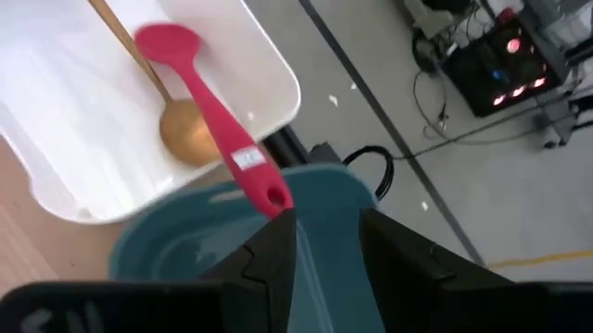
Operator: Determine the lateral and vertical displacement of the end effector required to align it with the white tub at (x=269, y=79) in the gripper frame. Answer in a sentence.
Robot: You point straight at the white tub at (x=269, y=79) after moving 3.0 centimetres to the left and 4.3 centimetres up.
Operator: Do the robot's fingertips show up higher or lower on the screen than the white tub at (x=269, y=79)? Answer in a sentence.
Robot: The robot's fingertips are lower in the image.
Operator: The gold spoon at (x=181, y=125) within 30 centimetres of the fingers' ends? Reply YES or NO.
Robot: YES
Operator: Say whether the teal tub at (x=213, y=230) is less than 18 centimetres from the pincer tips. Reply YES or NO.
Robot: YES
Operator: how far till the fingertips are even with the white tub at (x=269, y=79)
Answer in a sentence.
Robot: Counting only the direction the gripper points, the white tub at (x=269, y=79) is ahead of the jaw tips by 10.2 centimetres.
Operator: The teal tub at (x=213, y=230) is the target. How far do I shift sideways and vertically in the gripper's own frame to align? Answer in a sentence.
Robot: The sideways and vertical offset from the gripper's axis to the teal tub at (x=213, y=230) is 6.8 centimetres to the left and 5.3 centimetres down.
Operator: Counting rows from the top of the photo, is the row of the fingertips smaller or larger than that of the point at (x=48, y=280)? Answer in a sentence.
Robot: The row number is smaller for the fingertips.
